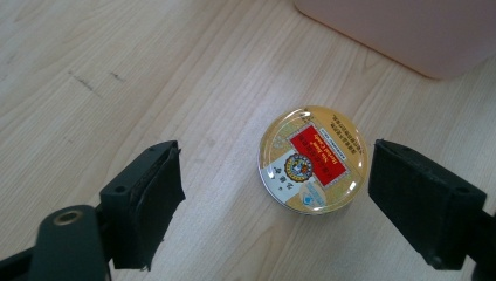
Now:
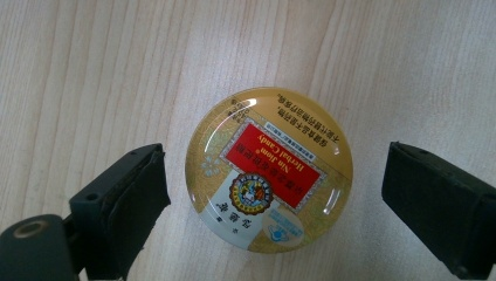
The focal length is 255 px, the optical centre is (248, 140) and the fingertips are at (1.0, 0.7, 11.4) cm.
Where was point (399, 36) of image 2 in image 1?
[413, 112]
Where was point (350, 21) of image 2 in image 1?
[384, 94]
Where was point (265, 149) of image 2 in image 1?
[316, 143]
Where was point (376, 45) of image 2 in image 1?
[397, 112]
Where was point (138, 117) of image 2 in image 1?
[231, 104]
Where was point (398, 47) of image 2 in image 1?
[411, 118]
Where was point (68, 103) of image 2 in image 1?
[189, 81]
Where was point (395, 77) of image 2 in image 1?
[406, 136]
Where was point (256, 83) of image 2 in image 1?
[320, 105]
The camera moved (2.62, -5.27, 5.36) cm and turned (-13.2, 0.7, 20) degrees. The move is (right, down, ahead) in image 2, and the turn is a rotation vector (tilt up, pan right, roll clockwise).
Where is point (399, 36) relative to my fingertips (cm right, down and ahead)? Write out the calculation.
Match in image 1: (413, 112)
Lens distortion: small
Without the rotation = (413, 112) rotated by (13.2, -0.7, -20) degrees = (390, -9)
Shift in y = -9 - 36 = -45 px
Pixels from centre = -9 - 140 = -149 px
Depth = (focal length * move down - pixels from centre * move ahead) / shift = (255 * (-5.27) - (-149) * 5.36) / (-45) = (-1343.85 - (-798.64)) / (-45) = -545.21 / (-45) = 12.1 cm
Right of the camera = (x - centre x) * depth / focal length = (399 - 248) * 12.1 / 255 = 7.2 cm
Down from the camera = (y - centre y) * depth / focal length = (36 - 140) * 12.1 / 255 = -4.9 cm
Offset = (right, down, depth) - fingertips = (7.2, -4.9, 12.1) - (1.0, 0.7, 11.4) = (6.2, -5.6, 0.7) cm
Is that point where the fingertips would close? no
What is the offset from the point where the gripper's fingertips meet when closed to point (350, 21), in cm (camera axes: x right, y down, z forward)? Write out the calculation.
Match in image 1: (384, 94)
Lens distortion: small
Without the rotation = (384, 94) rotated by (13.2, -0.7, -20) degrees = (356, -18)
Shift in y = -18 - 21 = -39 px
Pixels from centre = -18 - 140 = -158 px
Depth = (focal length * move down - pixels from centre * move ahead) / shift = (255 * (-5.27) - (-158) * 5.36) / (-39) = (-1343.85 - (-846.88)) / (-39) = -496.97 / (-39) = 12.7 cm
Right of the camera = (x - centre x) * depth / focal length = (350 - 248) * 12.7 / 255 = 5.1 cm
Down from the camera = (y - centre y) * depth / focal length = (21 - 140) * 12.7 / 255 = -5.9 cm
Offset = (right, down, depth) - fingertips = (5.1, -5.9, 12.7) - (1.0, 0.7, 11.4) = (4.1, -6.6, 1.3) cm
Is that point where the fingertips would close? no
